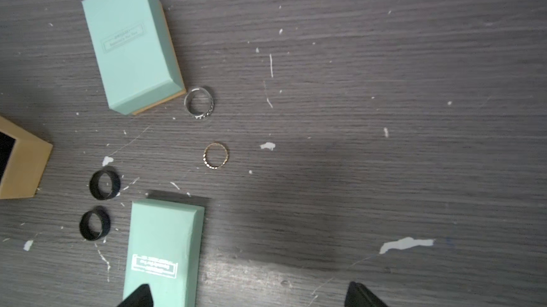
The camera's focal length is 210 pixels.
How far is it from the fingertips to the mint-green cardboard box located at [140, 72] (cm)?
14.9 centimeters.
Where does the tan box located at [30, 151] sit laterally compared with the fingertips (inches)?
Left: 7.6 inches.
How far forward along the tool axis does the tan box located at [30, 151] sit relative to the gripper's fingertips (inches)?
4.1 inches.
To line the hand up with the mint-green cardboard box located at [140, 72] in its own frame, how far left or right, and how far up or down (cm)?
Left: 8.1 centimeters; up: 8.0 centimeters.
